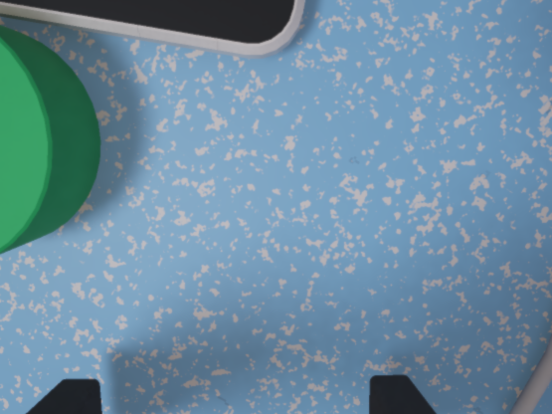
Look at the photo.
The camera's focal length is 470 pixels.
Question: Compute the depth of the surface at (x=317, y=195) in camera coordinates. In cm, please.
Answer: 11.1 cm

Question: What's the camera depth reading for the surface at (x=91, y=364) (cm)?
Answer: 11.9 cm

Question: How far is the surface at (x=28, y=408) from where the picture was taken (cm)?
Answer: 12.2 cm

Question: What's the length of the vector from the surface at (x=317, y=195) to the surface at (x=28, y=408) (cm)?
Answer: 9.3 cm

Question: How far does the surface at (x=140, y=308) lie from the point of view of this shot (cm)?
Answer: 11.7 cm

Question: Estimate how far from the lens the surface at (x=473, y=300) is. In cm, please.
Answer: 11.4 cm

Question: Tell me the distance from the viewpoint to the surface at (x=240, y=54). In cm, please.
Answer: 10.1 cm

